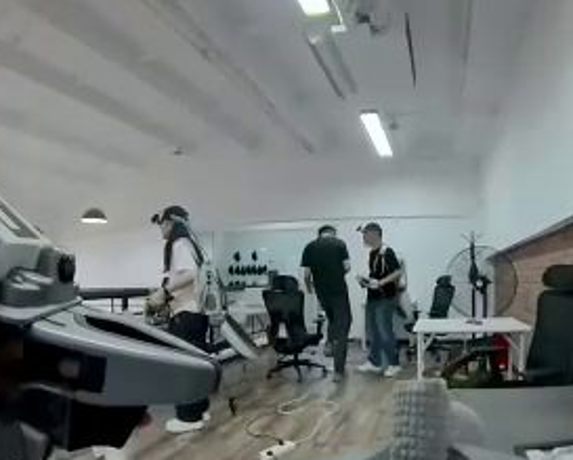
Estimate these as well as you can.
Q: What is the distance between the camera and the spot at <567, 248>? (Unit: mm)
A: 1507 millimetres.
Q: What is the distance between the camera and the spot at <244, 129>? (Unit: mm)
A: 5567 millimetres.
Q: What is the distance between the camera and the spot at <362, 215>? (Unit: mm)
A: 5404 millimetres.
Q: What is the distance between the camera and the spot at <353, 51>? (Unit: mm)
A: 3107 millimetres.
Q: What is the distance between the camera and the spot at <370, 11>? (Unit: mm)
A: 2059 millimetres.
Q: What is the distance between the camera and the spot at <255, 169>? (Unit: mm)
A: 6440 millimetres.
